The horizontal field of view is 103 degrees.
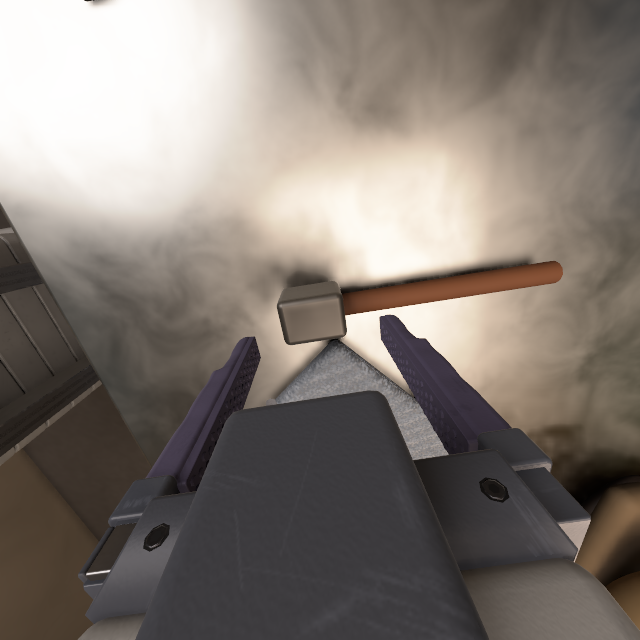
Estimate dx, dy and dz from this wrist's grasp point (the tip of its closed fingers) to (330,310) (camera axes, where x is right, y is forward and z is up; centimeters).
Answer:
(0.8, 1.1, 1.8)

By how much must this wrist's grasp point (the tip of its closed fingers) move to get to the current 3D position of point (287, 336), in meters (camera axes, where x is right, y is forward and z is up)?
(-0.023, 0.018, -0.001)

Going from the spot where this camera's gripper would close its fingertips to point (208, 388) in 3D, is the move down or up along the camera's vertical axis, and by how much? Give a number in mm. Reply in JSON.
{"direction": "down", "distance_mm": 20}

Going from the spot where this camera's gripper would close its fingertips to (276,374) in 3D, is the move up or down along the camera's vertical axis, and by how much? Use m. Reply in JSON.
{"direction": "down", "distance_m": 0.041}

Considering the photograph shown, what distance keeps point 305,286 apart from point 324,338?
47 millimetres

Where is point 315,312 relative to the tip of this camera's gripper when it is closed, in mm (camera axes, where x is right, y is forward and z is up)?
(-2, 11, 17)

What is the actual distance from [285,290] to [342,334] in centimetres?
5.8

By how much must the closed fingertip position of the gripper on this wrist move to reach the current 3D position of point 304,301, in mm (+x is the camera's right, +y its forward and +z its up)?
(-10, 9, 24)

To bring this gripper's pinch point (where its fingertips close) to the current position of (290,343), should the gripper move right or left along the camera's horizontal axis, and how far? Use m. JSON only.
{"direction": "left", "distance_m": 0.021}

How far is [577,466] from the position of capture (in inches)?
12.27

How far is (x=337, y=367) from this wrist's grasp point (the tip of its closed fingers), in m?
0.067

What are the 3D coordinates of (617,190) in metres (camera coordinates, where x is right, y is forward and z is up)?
(0.228, 0.195, 0.099)

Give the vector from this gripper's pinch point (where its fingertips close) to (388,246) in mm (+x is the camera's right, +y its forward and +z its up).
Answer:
(56, 37, 71)

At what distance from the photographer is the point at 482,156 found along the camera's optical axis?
7.22 inches

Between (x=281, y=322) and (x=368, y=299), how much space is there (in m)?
0.069

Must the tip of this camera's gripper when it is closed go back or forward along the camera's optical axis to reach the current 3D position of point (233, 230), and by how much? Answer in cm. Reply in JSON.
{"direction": "forward", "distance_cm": 2.9}

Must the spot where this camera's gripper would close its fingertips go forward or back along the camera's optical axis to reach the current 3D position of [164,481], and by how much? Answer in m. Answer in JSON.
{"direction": "back", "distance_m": 0.097}

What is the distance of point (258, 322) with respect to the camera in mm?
226

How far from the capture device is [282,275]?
0.693 feet

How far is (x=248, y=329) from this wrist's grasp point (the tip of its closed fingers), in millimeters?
88
